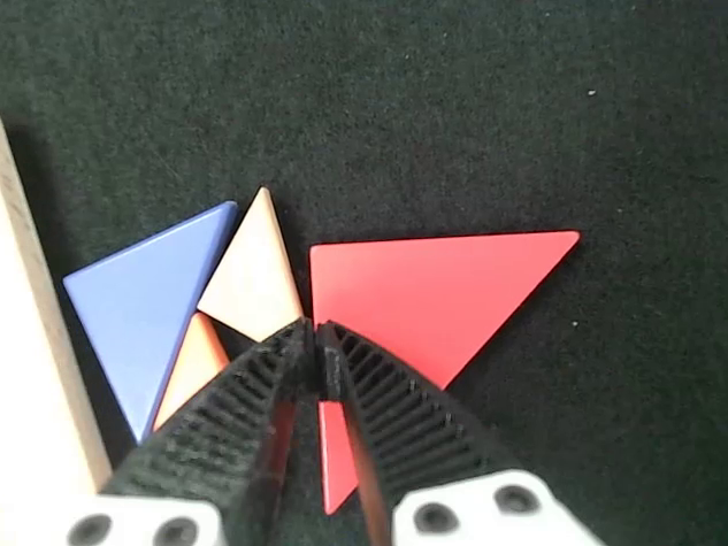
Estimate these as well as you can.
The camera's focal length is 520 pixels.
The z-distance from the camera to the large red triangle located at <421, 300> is 5 in.
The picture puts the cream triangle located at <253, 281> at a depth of 5 in.
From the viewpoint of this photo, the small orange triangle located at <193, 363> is 5 in away.
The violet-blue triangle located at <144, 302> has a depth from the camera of 5 in.
